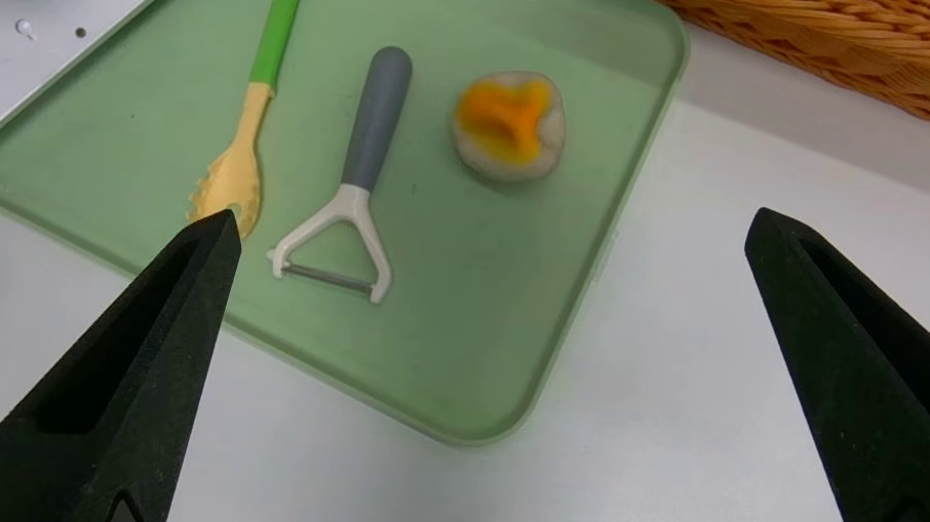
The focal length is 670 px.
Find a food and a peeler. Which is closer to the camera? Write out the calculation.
Food: at (507, 123), depth ≈ 33.0 cm
Peeler: at (389, 69), depth ≈ 37.1 cm
Comparison: 33.0 < 37.1
Closer to the camera: food
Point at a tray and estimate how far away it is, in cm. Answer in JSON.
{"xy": [92, 164], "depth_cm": 40.4}
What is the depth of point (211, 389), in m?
0.36
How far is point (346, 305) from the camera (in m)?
0.36
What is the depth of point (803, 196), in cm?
34.7
